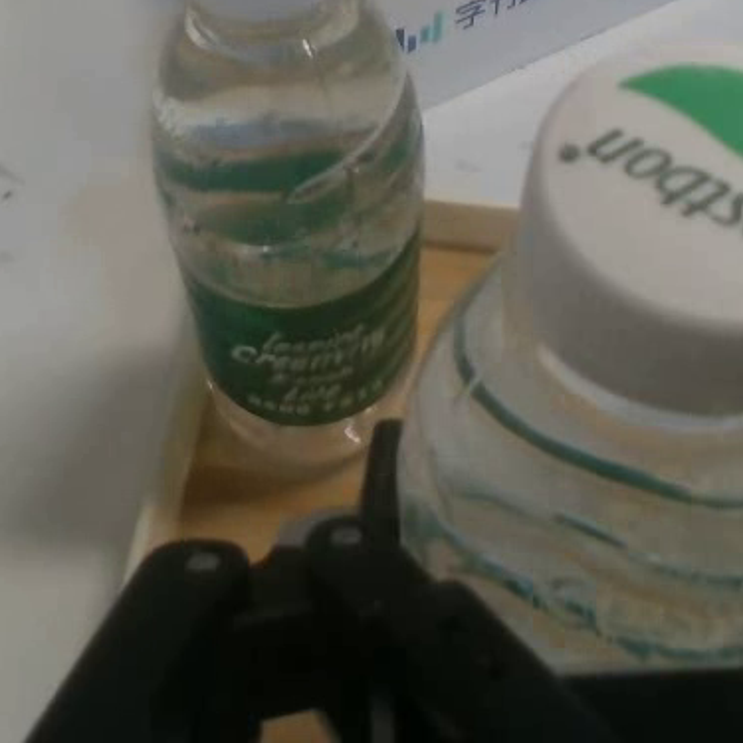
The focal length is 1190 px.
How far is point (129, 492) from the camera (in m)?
0.35
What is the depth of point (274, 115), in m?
0.22
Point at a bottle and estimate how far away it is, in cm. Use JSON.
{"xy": [288, 123], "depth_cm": 22.5}
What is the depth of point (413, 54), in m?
0.40
